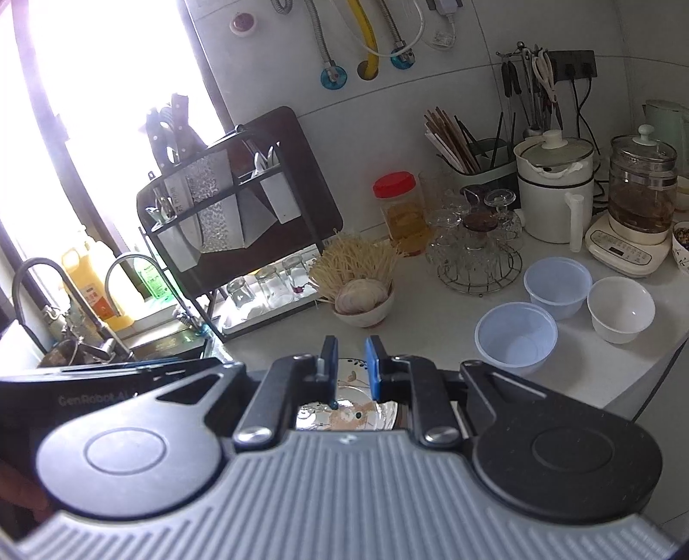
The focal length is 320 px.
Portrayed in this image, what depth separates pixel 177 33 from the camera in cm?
53.2

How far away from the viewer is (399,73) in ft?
1.976

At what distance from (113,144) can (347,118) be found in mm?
649

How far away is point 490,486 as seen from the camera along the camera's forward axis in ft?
0.128

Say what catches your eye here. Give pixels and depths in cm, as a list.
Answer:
- white bowl (620,308): 36.8 cm
- plastic bowls (514,338): 42.7 cm

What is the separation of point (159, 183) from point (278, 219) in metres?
0.245

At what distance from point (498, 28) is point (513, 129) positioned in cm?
27.1

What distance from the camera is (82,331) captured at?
68.7 cm

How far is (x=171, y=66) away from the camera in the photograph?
0.576 m

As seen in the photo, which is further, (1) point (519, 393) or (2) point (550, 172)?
(2) point (550, 172)

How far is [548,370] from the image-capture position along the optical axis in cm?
36.2

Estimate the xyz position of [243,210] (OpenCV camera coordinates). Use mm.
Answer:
(-195, -99, 560)

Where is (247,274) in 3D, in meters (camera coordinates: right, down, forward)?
(-0.227, 0.024, 0.691)

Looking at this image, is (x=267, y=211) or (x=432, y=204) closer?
(x=267, y=211)

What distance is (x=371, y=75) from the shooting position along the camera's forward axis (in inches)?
23.37

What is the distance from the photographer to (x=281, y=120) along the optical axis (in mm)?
598

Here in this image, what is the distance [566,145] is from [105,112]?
3.625 feet
